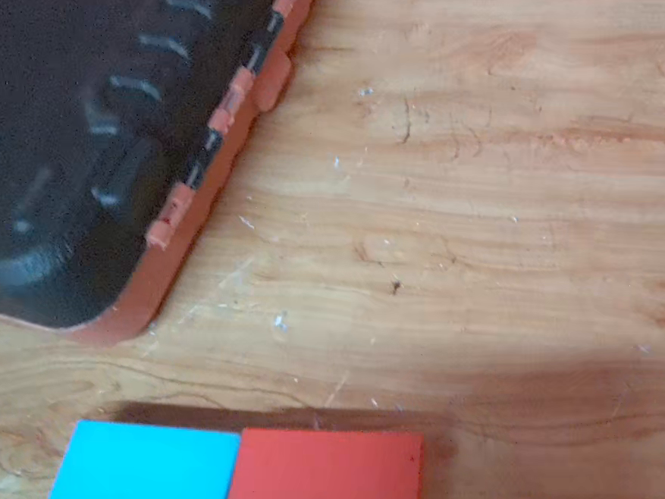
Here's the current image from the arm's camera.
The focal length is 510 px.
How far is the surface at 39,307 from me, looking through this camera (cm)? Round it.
19 cm
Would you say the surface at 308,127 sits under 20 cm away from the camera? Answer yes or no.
No
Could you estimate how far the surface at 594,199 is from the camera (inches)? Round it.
8 in
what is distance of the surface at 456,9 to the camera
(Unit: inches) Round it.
11 in
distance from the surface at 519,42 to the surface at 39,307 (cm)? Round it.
24 cm
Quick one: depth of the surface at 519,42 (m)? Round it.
0.27 m
